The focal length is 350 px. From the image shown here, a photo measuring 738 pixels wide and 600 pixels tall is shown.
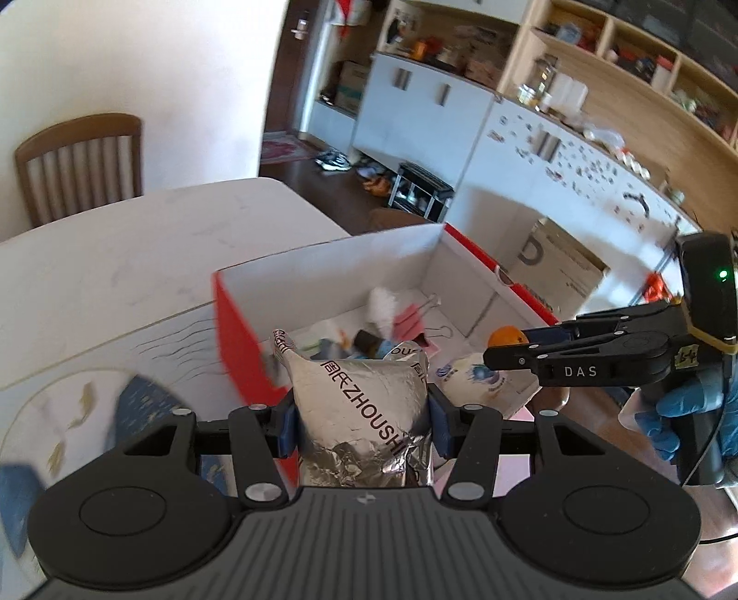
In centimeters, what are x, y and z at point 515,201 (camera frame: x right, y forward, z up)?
(79.2, 172.5, 58.0)

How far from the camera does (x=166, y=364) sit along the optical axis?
297 millimetres

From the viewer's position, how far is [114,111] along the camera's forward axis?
0.73 metres

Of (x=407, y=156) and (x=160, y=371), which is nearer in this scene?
(x=160, y=371)

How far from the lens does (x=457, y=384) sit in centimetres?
32.6

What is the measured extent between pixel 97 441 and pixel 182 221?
1.145 feet

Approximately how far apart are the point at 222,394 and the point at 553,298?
1666mm

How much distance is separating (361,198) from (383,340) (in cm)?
206.0

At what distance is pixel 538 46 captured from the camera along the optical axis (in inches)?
54.20

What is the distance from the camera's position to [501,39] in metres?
1.56

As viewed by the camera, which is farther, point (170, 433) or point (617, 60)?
point (617, 60)

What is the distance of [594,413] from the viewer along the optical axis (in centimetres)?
147.1

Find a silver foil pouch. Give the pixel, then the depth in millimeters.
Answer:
(364, 405), 111 millimeters

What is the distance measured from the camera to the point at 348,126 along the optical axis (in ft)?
7.75

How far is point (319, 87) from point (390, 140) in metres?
0.92

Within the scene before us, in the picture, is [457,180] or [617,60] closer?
[617,60]

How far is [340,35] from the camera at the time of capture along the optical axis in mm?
2118

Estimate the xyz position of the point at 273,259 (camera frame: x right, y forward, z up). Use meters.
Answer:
(-0.084, 0.284, 0.041)
